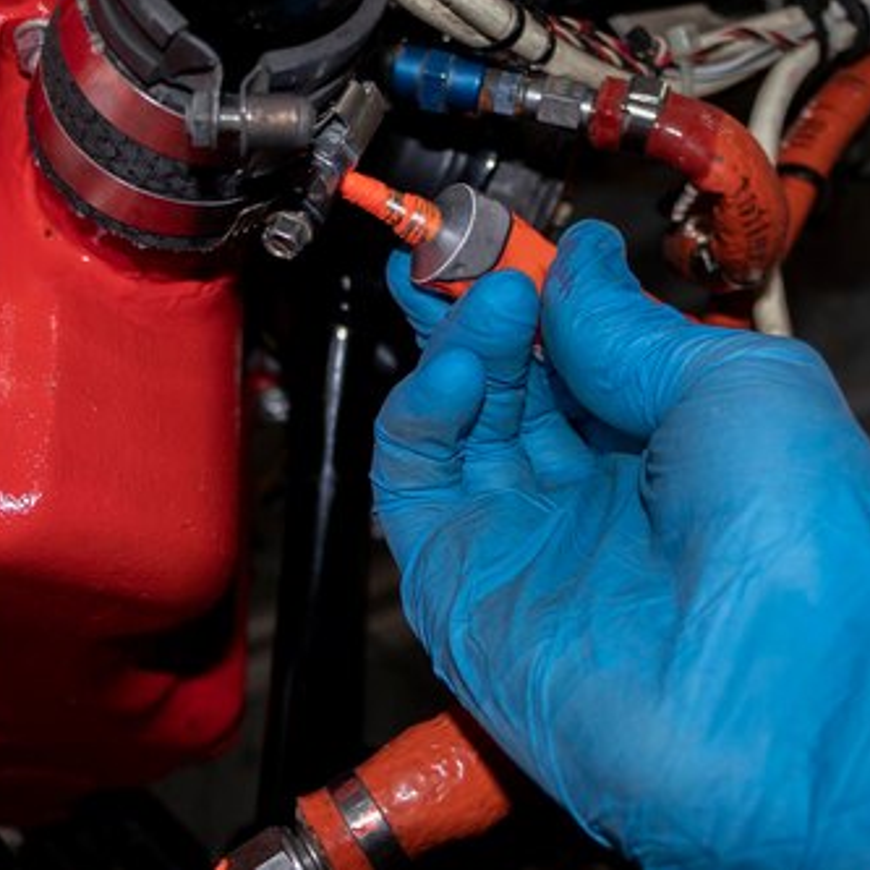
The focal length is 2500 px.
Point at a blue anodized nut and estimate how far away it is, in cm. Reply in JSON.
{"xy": [437, 79], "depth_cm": 60.0}
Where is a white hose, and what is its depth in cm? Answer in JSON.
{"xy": [772, 142], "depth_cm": 65.3}
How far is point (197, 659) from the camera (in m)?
0.683
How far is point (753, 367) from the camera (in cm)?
55.3
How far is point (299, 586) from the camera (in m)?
0.690
